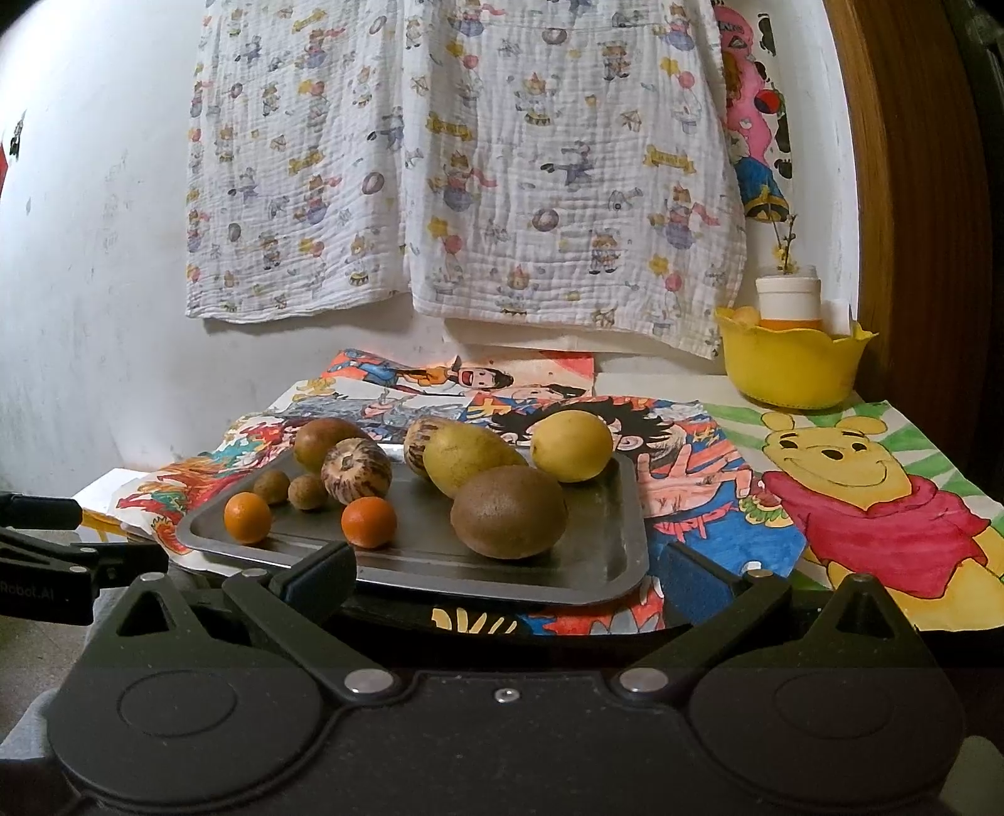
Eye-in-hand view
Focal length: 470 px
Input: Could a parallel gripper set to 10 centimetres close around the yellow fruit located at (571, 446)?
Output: yes
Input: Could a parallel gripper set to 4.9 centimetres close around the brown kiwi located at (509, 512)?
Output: no
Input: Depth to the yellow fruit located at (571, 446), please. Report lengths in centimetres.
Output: 33.1 centimetres
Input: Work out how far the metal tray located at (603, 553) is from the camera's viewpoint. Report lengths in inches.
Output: 10.2 inches
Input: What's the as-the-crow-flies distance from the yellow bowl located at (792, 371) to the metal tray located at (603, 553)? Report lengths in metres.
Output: 0.339 metres
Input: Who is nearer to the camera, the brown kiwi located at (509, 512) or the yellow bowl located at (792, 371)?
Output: the brown kiwi
